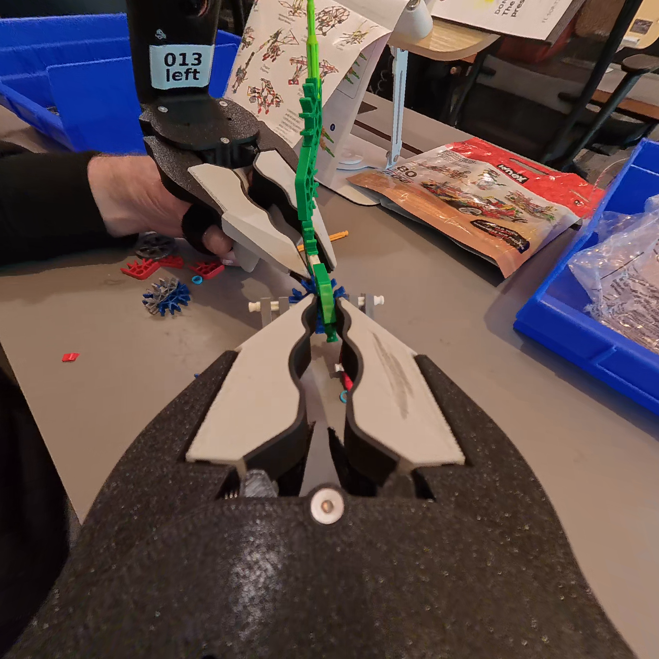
Looking at this photo, what's the depth of the stand seen at x=398, y=103? I need it in inches. A rough figure will do.
Its depth is about 13 inches.
Tell me how far into the scene the black wheel seen at x=155, y=246 sits, measured from the camera. I need it in inches. A rough figure will do.
The black wheel seen at x=155, y=246 sits about 11 inches away.
What is the distance between the printed toy bag seen at x=481, y=199 and the spot at pixel x=265, y=184, measured point to point? I need it in inches. A rough figure will do.
Looks like 13 inches.
Tell me whether the spot at pixel x=174, y=288 is closer to the camera than the printed toy bag seen at x=481, y=199. True or false?
True
Estimate depth: the spot at pixel x=637, y=346. I need it in inches. A rough figure will do.
Estimated at 8 inches.
For the blue-grey connector seen at x=165, y=298 and the spot at pixel x=265, y=184, how much farther from the camera is the first? I need it in inches. A rough figure will do.
That's about 2 inches.
